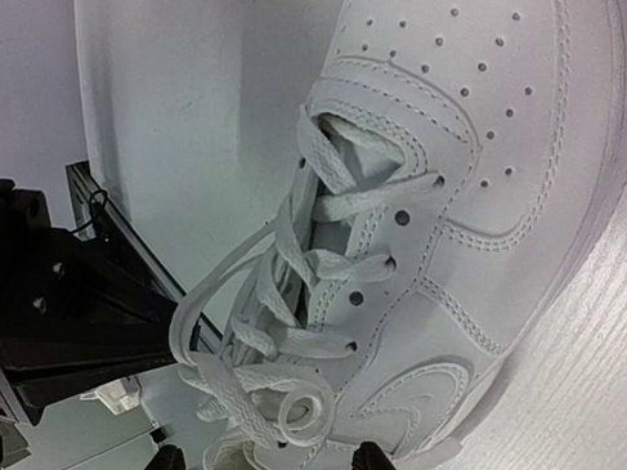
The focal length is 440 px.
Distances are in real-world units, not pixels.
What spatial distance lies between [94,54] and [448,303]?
0.532m

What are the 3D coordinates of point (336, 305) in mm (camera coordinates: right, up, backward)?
(6, -19, -120)

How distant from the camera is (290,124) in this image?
242 millimetres

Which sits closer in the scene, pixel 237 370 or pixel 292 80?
pixel 237 370

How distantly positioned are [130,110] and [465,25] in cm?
41.2

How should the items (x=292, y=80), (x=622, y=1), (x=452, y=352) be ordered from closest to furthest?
(x=622, y=1) < (x=452, y=352) < (x=292, y=80)

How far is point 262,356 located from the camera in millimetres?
126

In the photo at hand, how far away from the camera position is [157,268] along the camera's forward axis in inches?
19.32

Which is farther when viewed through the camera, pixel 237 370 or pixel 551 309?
pixel 551 309

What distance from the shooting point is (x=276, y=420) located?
0.124 metres

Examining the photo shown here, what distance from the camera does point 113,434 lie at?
5.074ft

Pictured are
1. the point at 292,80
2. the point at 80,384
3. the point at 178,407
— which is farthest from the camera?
the point at 178,407

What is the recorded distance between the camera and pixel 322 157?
4.56 inches

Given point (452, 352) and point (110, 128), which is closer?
point (452, 352)

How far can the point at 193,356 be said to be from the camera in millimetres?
130

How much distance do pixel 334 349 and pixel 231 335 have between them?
0.032m

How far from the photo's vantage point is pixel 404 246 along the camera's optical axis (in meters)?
0.113

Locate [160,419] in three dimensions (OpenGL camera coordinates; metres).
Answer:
(-0.294, -0.362, -0.780)

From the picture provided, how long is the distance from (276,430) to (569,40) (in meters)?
0.131

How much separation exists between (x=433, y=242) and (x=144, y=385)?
2.647 ft

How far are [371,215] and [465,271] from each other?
0.030m

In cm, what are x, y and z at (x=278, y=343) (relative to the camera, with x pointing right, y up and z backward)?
(-1.0, -3.1, -12.5)

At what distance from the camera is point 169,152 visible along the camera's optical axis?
37.8 centimetres
